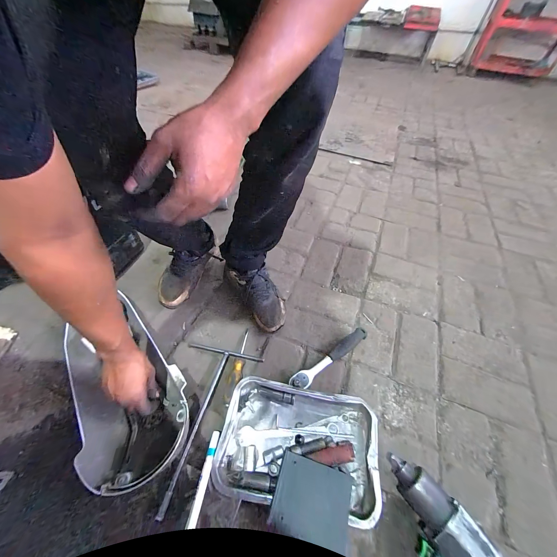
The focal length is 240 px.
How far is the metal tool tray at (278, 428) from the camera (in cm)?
47.3
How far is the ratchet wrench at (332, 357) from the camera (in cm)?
59.2
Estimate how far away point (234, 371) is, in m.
0.565
